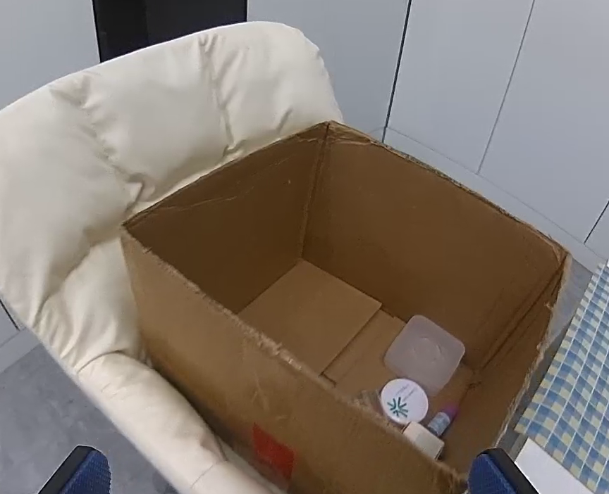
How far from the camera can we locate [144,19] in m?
0.75

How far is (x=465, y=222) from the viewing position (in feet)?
1.41

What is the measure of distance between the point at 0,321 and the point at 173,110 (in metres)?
0.72

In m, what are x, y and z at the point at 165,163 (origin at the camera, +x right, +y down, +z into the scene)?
(-0.155, -0.099, 0.469)

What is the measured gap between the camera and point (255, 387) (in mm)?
280

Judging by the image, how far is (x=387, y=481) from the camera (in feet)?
0.79

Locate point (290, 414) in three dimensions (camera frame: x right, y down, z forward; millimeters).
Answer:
(-9, 110, 270)

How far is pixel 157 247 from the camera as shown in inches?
13.83

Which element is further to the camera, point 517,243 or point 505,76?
point 505,76

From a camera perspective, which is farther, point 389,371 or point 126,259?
point 389,371

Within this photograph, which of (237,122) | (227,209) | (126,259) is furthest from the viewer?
(237,122)

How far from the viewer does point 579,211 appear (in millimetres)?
1294

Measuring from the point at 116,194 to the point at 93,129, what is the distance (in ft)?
0.24

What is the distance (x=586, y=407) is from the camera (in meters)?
0.43

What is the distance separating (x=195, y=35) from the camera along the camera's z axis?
19.13 inches

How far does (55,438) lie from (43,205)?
69.9 cm

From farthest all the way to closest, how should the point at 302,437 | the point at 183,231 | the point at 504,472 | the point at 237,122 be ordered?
the point at 237,122 → the point at 183,231 → the point at 302,437 → the point at 504,472

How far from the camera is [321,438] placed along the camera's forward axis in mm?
261

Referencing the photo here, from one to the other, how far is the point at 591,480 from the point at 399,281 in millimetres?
341

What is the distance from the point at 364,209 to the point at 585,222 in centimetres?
120.8

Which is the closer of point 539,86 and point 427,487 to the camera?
point 427,487

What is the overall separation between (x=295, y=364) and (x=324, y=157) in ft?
1.04

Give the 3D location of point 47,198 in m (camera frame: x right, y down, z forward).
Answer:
(-0.228, -0.054, 0.341)
